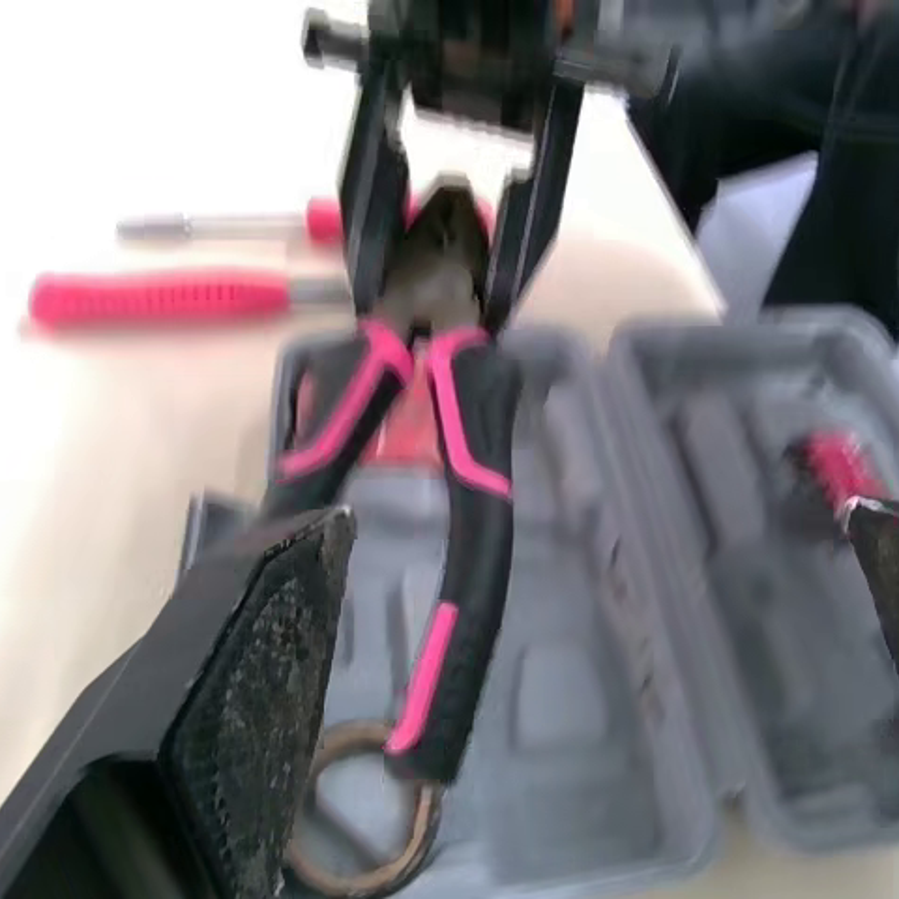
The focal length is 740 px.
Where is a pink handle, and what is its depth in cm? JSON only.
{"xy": [173, 298], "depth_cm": 30.9}
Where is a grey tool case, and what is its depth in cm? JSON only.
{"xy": [693, 663], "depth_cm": 20.6}
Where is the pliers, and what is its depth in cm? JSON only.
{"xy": [353, 379], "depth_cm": 17.0}
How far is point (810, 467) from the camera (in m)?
0.264
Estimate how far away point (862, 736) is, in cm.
20.9
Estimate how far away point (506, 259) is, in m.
0.185
